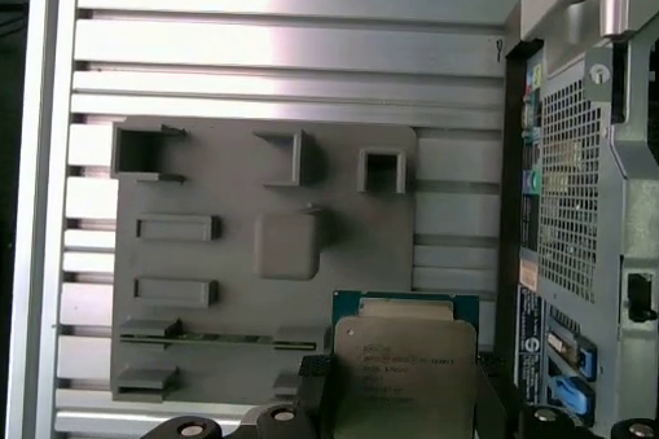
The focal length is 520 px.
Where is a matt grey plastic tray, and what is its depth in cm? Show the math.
Position in the image: (207, 285)
Edges: (117, 256), (411, 268)
Size in pixels = sqrt((411 - 117)^2 + (268 - 256)^2) = 294 px
Physical size: about 21.6 cm
Depth = focal length * physical size / size in pixels = 520 * 21.6 / 294 = 38.2 cm
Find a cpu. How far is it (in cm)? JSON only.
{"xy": [402, 387], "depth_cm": 15.2}
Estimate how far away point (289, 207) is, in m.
0.377
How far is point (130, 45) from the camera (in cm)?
38.7
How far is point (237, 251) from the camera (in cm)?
37.6
